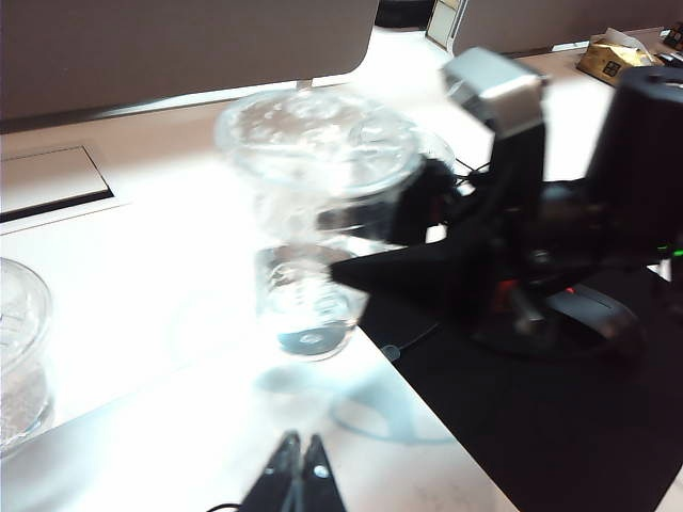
Q: Quick one: depth of point x=105, y=181?
A: 19.5 inches
Q: Give the depth of point x=180, y=299 relative to the camera.
A: 16.2 inches
Q: Point x=305, y=456 — depth?
A: 12.5 inches
Q: How far are point x=417, y=424 and point x=105, y=181 from each other?
A: 15.2 inches
